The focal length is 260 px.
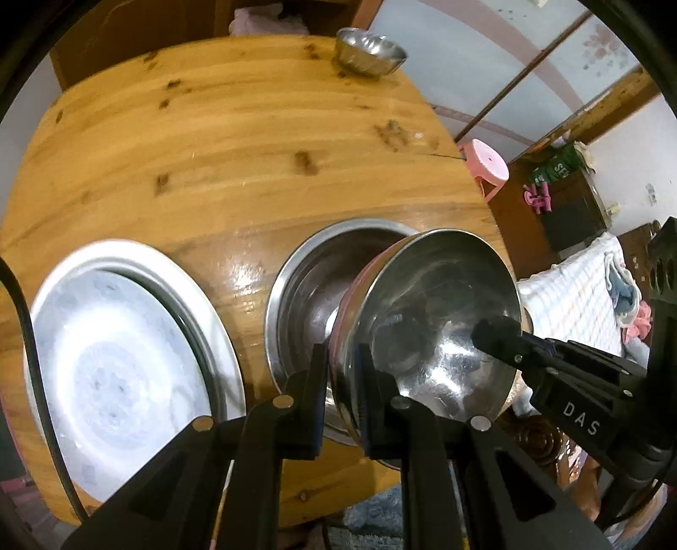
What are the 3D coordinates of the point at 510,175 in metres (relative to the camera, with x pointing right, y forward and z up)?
(1.359, 1.565, 0.877)

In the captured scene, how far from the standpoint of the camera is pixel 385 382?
0.089 meters

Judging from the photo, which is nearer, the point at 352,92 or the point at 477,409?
the point at 477,409

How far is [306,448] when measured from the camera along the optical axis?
6.5 cm

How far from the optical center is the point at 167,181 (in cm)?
18.5

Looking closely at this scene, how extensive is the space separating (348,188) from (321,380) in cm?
19.3

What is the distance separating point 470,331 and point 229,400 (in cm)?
16.5

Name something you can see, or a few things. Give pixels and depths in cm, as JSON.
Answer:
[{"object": "steel basin", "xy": [305, 288], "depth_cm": 16.8}, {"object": "steel bowl", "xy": [436, 313], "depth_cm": 15.6}, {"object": "white plate", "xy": [126, 338], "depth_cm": 14.1}]

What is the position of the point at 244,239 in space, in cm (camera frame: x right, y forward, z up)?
(-7.3, 19.6, 3.8)

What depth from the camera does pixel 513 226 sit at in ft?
4.558

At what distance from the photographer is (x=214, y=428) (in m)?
0.064

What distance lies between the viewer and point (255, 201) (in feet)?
0.675

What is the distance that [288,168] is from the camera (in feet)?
0.730

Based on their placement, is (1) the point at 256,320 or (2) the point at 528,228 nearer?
(1) the point at 256,320

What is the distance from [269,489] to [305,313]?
0.130m

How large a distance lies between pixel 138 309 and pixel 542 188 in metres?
2.310

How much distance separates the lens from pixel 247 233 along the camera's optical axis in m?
0.198

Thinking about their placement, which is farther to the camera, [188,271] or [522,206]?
[522,206]
